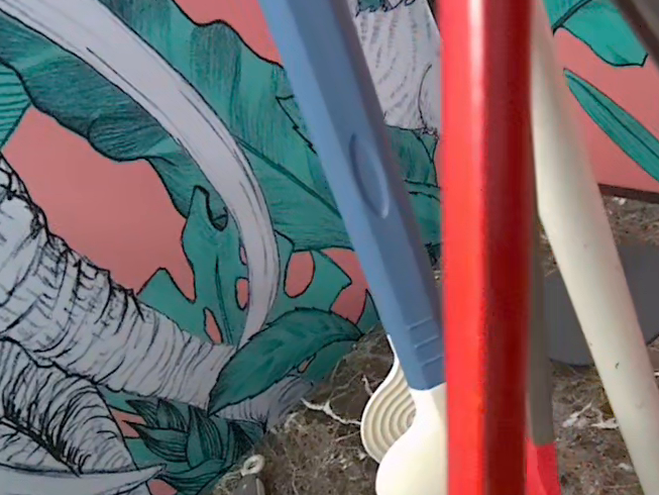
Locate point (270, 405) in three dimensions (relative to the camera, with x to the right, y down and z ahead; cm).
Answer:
(-6.0, 16.2, 74.1)

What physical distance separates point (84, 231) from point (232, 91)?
17.3 cm

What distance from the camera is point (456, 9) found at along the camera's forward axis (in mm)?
56

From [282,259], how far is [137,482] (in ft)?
0.821

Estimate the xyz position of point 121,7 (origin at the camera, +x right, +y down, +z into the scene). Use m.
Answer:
(-0.154, -0.167, 0.622)

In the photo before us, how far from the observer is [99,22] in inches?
24.21

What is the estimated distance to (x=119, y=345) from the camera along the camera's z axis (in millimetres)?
655

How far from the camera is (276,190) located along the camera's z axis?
0.708 meters

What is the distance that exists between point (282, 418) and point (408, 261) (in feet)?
1.759

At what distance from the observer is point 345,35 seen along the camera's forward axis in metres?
0.152

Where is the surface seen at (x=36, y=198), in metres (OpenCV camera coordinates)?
(-0.224, -0.028, 0.609)

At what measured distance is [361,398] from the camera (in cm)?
64.6

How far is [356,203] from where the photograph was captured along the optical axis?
16.8cm

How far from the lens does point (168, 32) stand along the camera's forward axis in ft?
2.104

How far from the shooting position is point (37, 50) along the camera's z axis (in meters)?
0.597
